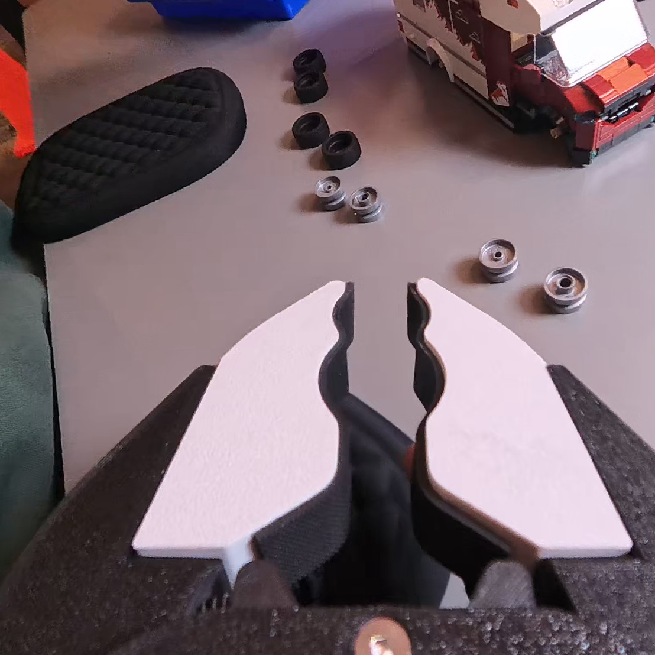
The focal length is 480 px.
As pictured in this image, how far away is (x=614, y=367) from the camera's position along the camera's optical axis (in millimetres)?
176

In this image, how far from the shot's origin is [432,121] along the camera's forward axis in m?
0.288

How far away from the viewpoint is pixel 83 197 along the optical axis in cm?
35.0

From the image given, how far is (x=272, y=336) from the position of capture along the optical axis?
106 millimetres

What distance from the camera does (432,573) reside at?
0.513ft

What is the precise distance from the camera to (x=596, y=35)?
201mm

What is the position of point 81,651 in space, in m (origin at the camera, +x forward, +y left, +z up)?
(0.058, 0.027, -0.036)

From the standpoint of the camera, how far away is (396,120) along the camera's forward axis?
0.301 m

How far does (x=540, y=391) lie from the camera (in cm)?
8.4

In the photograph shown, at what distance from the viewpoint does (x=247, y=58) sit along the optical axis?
0.412 meters
